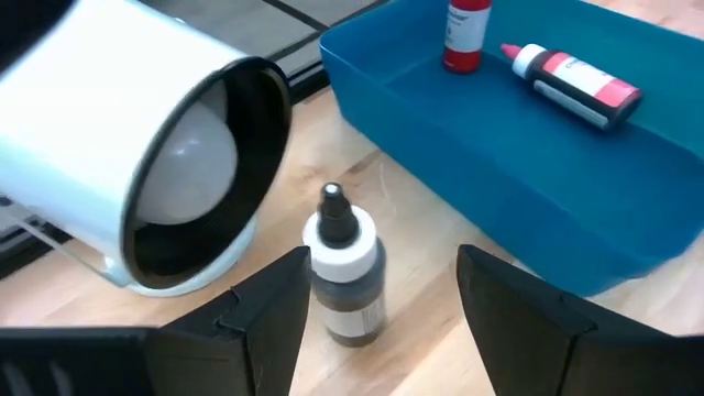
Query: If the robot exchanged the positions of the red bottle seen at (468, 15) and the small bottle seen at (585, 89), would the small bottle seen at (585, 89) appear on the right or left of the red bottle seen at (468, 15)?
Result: Left
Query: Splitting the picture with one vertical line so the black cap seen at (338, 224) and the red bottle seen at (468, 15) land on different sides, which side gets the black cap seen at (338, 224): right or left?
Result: Left
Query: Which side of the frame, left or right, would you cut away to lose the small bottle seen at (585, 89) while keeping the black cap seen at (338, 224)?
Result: Right
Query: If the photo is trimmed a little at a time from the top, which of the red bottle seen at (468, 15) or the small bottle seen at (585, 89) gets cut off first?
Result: The red bottle
